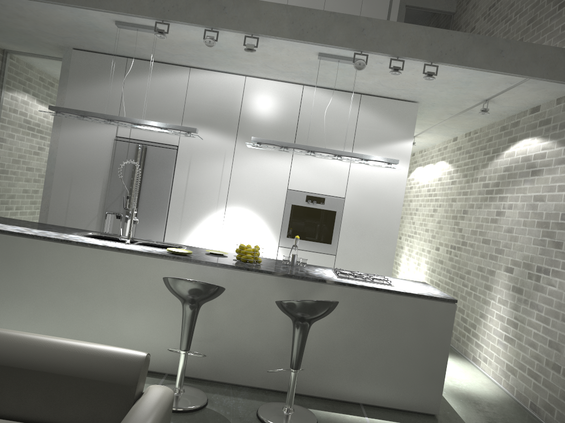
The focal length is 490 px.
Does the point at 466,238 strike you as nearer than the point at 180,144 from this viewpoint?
No

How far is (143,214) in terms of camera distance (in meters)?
5.84

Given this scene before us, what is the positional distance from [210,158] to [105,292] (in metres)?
2.36

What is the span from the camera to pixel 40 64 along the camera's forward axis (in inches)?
256

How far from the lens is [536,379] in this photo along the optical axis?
14.6 ft

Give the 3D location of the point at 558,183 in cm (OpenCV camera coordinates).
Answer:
(260, -26, 461)

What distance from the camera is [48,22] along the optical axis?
497 centimetres

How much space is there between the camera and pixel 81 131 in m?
5.87

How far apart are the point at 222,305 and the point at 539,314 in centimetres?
296

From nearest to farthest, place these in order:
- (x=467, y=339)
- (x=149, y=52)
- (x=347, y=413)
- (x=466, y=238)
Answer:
1. (x=347, y=413)
2. (x=149, y=52)
3. (x=467, y=339)
4. (x=466, y=238)

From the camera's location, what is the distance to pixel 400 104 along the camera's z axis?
19.2ft

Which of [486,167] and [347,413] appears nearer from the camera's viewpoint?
[347,413]

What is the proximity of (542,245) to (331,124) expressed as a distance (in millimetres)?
2629

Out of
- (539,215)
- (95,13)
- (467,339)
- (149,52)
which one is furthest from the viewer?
(467,339)

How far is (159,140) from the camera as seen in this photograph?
19.3 feet

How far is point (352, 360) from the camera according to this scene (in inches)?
158

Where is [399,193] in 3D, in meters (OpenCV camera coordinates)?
(1.40, -0.22, 5.88)

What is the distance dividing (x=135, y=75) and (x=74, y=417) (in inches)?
177

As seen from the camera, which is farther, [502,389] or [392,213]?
[392,213]

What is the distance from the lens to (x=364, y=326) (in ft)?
13.1

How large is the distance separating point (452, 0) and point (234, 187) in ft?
19.0

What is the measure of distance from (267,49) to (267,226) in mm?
2094

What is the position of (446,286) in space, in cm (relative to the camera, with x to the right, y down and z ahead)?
(238, 109, 710)
